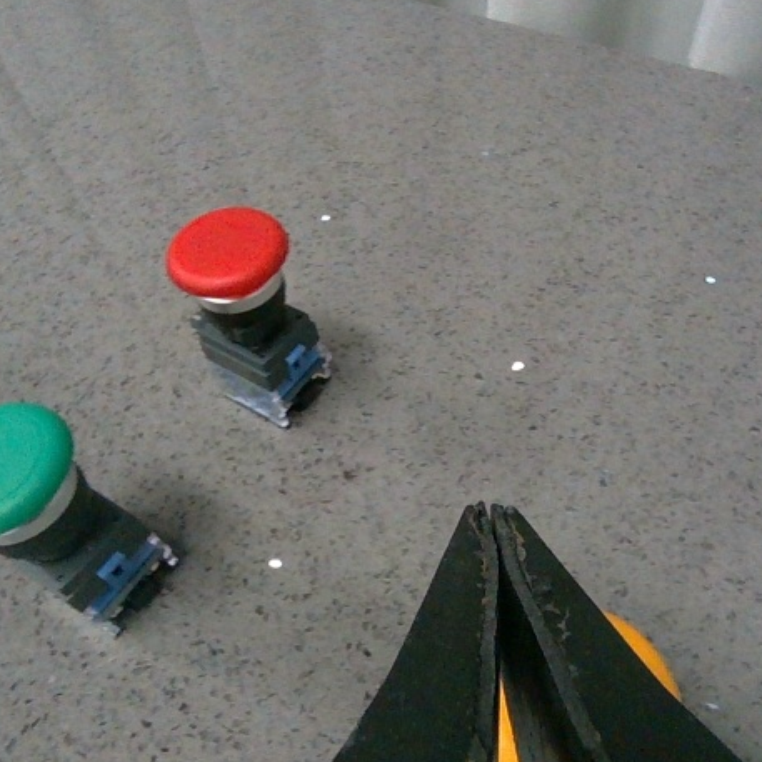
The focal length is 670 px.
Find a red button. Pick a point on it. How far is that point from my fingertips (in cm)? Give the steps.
Where the fingertips would meet: at (464, 525), depth: about 10.0 cm
Red button: at (224, 255), depth: about 20.3 cm
Forward = object depth - fingertip depth = 20.3 - 10.0 = 10.3 cm
Right of the fingertips: about -6.5 cm
Down from the fingertips: about -5.9 cm
Total distance = sqrt(forward^2 + right^2 + down^2) = sqrt(10.3^2 + (-6.5)^2 + (-5.9)^2) = 13.5 cm
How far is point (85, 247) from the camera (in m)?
0.33
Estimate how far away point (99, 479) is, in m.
0.25
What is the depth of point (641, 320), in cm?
28.2
